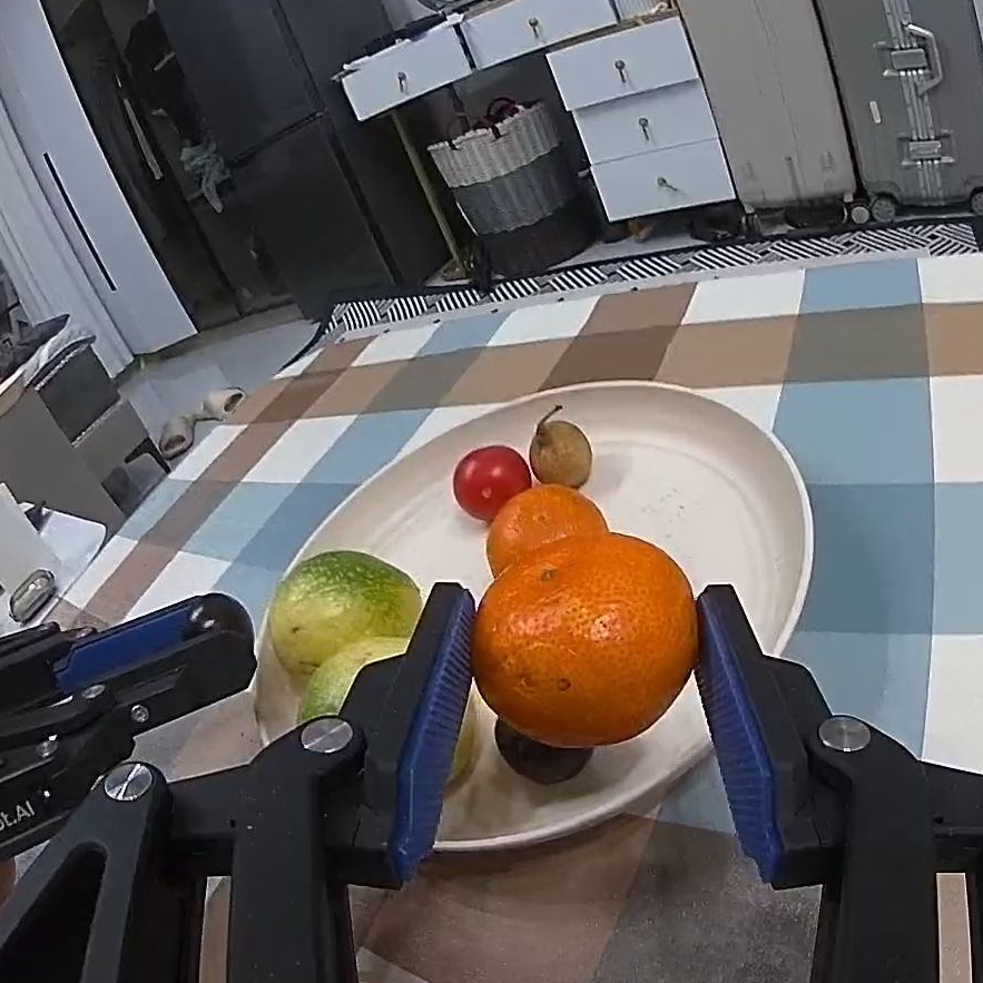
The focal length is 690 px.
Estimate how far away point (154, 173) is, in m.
2.188
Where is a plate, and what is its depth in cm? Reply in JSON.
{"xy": [689, 477], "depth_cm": 25.3}
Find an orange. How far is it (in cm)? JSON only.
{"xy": [583, 647], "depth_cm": 10.2}
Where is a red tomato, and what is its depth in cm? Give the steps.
Pixel: (491, 471)
Edges: (458, 504), (517, 453)
Span in the image = √((517 − 458)² + (504 − 453)²) = 78 px
Real span ≈ 3.1 cm
Depth = focal length × real span ÷ span in the image = 690 × 3.1 ÷ 78 = 27.4 cm
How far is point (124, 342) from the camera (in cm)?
296.0
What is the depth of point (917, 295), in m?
0.310
